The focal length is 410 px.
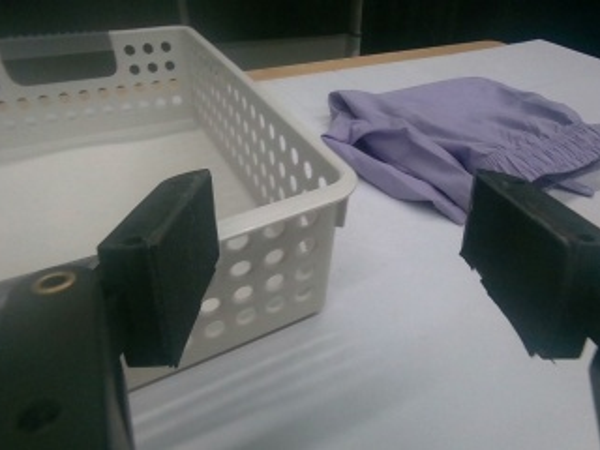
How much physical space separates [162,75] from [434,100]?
267 mm

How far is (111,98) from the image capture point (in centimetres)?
36.0

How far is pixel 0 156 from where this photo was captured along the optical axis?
1.112 ft

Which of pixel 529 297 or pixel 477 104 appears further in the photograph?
pixel 477 104

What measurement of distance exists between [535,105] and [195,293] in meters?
0.390

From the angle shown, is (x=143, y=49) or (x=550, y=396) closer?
(x=550, y=396)

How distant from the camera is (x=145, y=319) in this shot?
78 millimetres

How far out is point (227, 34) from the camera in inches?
64.40

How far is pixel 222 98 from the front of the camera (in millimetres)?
299

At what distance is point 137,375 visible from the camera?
174mm

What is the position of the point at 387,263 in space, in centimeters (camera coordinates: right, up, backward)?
(5.3, -2.3, -24.6)

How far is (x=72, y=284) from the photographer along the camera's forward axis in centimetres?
7.3

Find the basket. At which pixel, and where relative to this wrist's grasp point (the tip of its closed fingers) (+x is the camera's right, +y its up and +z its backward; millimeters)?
(280, 160), offset (-21, 31, -116)

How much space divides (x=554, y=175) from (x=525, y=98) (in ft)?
0.432

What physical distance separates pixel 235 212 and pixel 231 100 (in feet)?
0.250

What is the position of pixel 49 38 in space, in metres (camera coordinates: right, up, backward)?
(-0.194, 0.145, -0.324)

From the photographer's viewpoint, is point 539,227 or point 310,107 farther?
point 310,107

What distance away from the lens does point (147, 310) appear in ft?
0.254
